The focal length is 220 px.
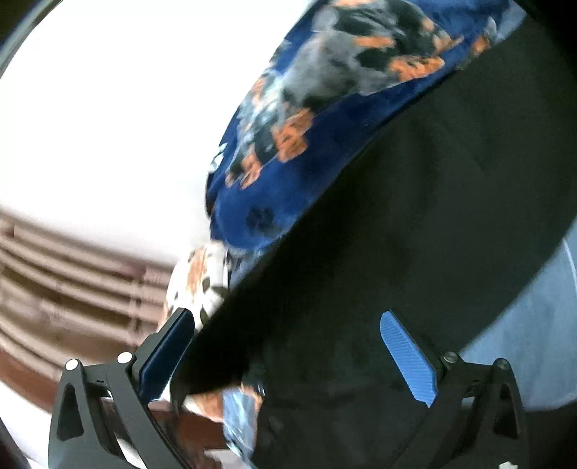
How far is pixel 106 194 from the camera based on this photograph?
54.6 cm

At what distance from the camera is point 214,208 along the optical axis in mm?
489

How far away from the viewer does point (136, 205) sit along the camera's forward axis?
0.610 m

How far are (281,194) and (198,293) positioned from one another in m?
0.492

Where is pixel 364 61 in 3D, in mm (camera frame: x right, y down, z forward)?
(76, -181, 153)

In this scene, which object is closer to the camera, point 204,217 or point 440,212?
point 440,212

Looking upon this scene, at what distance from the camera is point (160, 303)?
2.961ft

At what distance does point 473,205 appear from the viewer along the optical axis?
132 mm

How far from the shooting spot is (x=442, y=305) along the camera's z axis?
0.467 ft

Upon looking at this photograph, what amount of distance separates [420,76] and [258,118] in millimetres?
238

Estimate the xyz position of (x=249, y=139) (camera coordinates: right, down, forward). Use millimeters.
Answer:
(-61, -169, 324)

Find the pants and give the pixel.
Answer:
(396, 224)

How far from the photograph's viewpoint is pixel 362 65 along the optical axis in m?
0.156

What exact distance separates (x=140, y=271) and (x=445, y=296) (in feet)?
3.720

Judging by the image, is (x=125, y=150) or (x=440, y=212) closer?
(x=440, y=212)

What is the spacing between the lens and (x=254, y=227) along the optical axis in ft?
1.239

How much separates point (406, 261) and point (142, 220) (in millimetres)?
824

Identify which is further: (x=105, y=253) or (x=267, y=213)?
(x=105, y=253)
